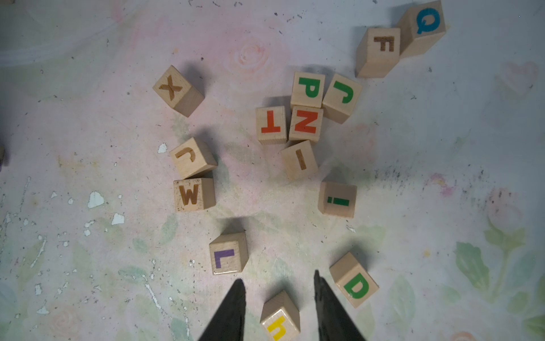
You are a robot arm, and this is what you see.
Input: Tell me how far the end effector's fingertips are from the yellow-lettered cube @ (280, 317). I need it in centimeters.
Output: 11.8
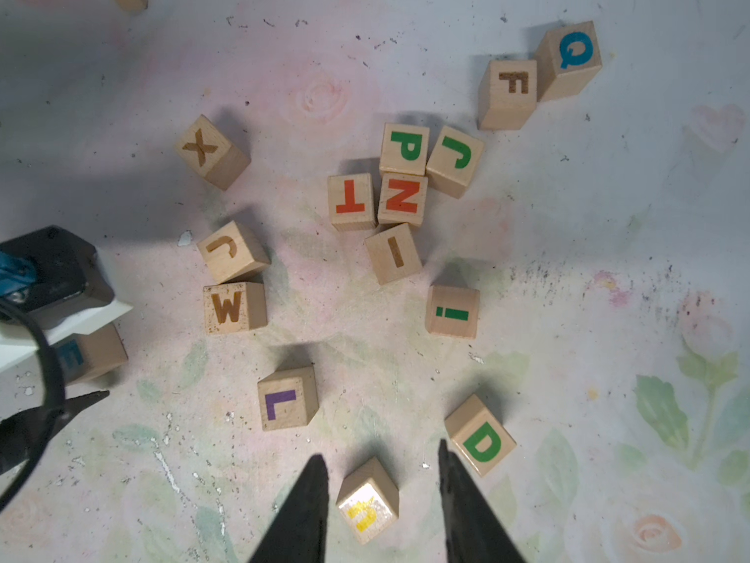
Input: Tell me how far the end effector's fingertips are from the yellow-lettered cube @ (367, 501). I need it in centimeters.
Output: 14.0
